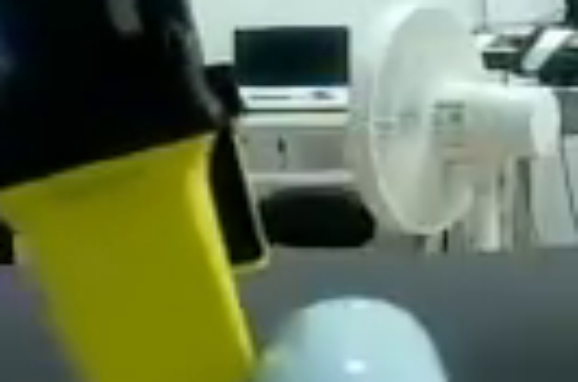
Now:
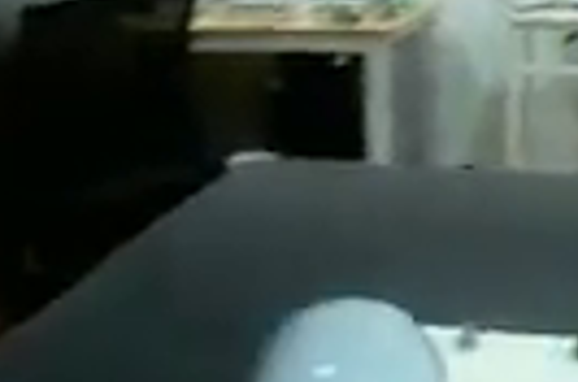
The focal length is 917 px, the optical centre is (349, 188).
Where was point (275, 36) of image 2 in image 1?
out of view
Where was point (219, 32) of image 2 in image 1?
out of view
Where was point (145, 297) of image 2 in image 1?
out of view
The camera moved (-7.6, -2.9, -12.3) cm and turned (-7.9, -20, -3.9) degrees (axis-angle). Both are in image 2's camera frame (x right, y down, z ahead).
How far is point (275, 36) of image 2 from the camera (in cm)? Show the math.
Same point in image 1: out of view, so can't triangulate
Depth by eye: about 222.0 cm
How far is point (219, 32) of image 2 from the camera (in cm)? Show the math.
Same point in image 1: out of view, so can't triangulate
Depth by eye: about 222.6 cm
